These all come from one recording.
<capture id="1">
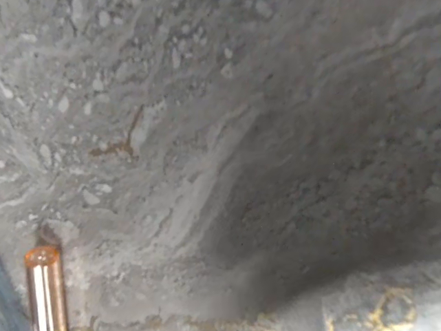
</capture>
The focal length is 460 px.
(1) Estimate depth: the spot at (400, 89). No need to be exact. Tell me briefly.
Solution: 9 centimeters from the camera.
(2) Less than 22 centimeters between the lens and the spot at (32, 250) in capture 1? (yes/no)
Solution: yes
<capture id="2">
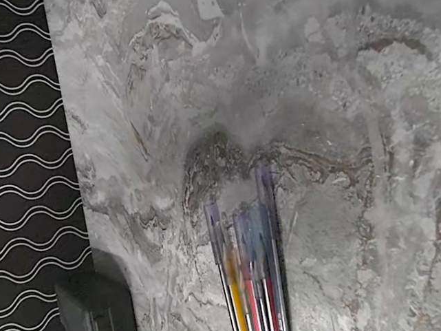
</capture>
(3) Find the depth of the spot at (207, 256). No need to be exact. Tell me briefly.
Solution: Depth: 40 centimeters.
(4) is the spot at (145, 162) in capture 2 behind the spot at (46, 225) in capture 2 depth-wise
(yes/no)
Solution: no
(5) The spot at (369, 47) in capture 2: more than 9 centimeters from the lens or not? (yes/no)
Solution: yes
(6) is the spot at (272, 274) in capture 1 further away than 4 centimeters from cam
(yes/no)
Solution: yes
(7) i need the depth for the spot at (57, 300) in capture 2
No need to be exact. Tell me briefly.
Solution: Roughly 70 centimeters from the viewpoint.
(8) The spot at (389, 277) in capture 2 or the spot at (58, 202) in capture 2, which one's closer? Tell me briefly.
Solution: Closer: the spot at (389, 277) in capture 2
